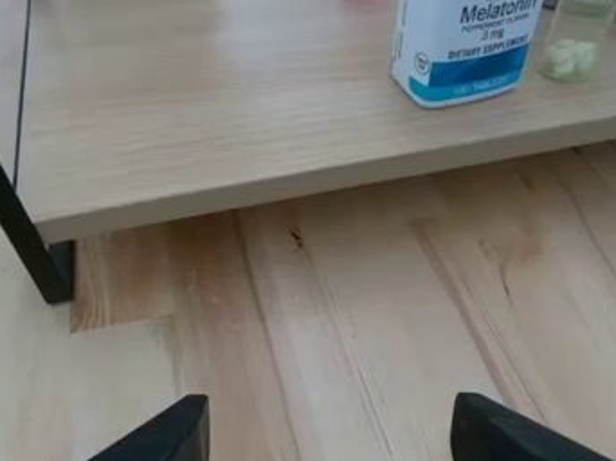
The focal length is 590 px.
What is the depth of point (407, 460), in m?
0.20
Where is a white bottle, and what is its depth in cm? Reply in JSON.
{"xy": [465, 31], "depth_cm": 21.7}
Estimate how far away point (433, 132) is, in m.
0.24
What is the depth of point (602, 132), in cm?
24.7
